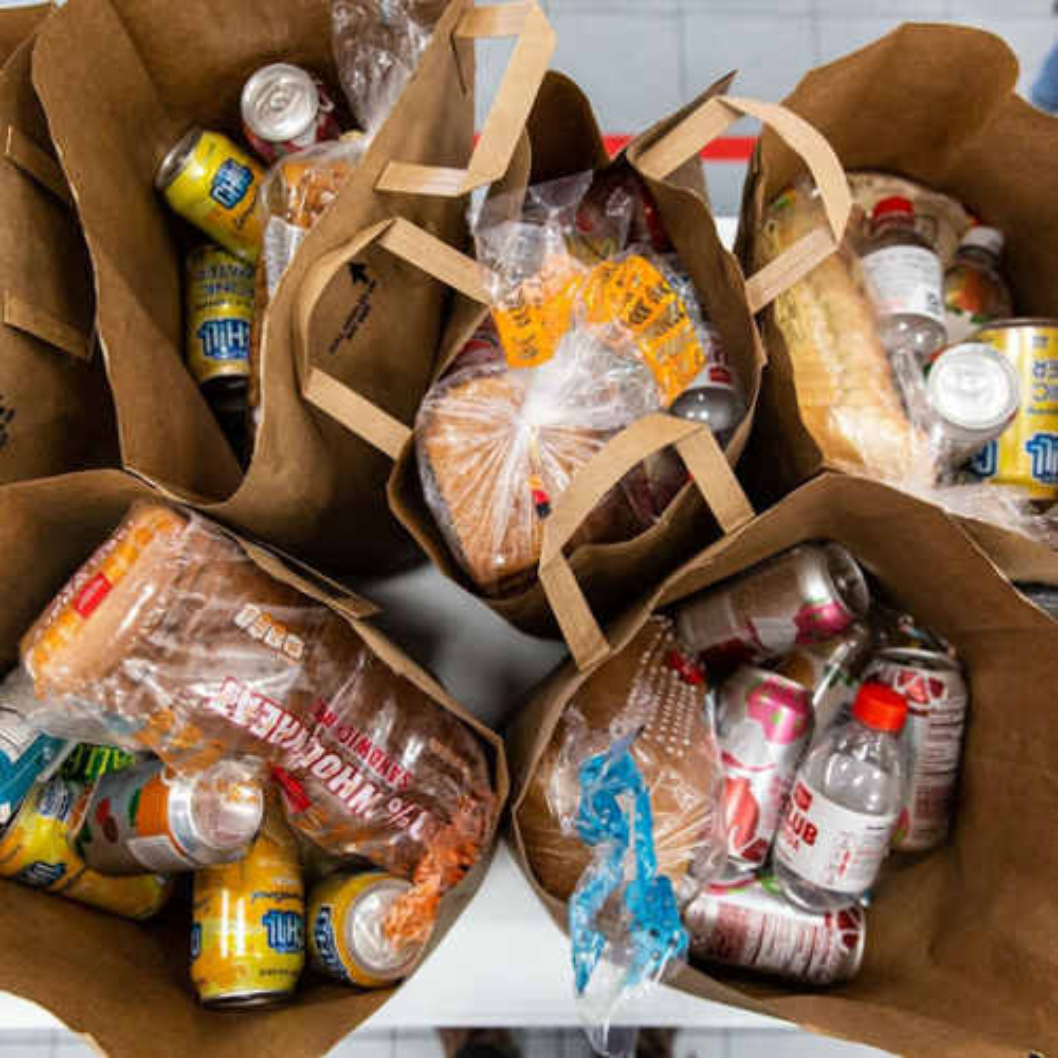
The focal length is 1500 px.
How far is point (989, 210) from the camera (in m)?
1.041
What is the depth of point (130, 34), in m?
0.899
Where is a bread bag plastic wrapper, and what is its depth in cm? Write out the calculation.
Pixel: (257, 697)
Endpoints: (66, 587), (489, 828)
Size in the image = sqrt((489 - 66)^2 + (828 - 587)^2) = 487 px
Physical size: about 26.3 cm
Depth = focal length * physical size / size in the image = 1500 * 26.3 / 487 = 81.0 cm
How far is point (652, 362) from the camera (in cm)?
86.0
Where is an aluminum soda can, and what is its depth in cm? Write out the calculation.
Pixel: (927, 739)
Endpoints: (925, 650), (929, 847)
Size in the image = sqrt((929 - 925)^2 + (847 - 650)^2) = 197 px
Physical size: about 11.9 cm
Depth = focal length * physical size / size in the image = 1500 * 11.9 / 197 = 90.6 cm
